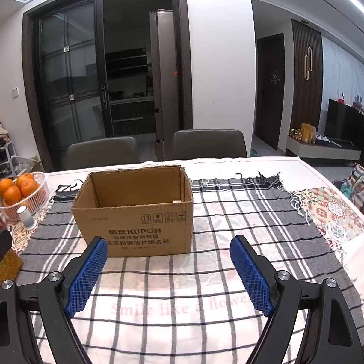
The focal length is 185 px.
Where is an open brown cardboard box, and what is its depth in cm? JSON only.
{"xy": [134, 218], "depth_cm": 32.9}
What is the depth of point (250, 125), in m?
1.55
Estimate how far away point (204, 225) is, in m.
0.47
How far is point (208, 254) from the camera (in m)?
0.39
